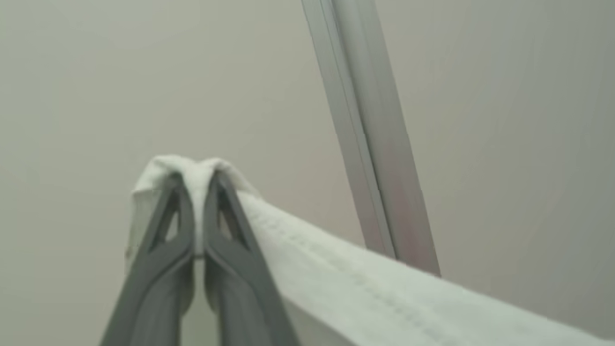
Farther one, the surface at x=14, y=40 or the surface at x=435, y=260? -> surface at x=435, y=260
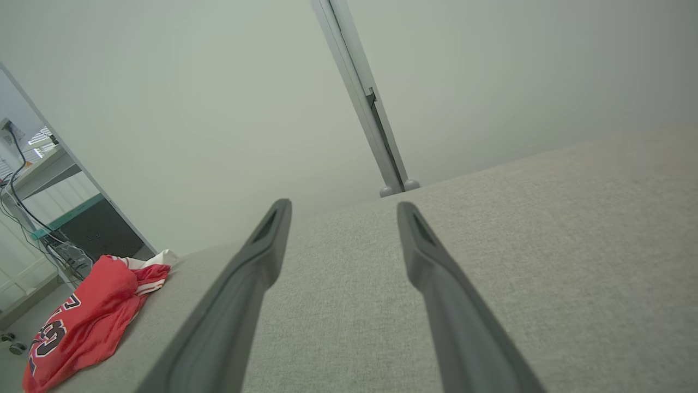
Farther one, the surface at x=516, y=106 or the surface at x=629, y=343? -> surface at x=516, y=106
